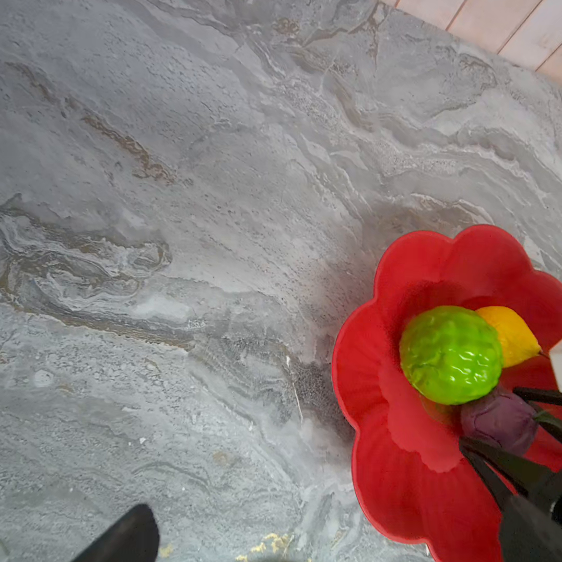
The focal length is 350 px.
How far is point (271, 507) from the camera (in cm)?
25.7
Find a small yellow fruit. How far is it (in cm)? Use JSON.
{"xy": [517, 339], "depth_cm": 28.6}
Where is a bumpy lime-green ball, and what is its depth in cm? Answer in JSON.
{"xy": [451, 348], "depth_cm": 25.0}
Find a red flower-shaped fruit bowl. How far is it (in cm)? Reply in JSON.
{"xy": [426, 500], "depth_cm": 27.6}
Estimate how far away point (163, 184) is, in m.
0.264
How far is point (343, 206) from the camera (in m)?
0.312
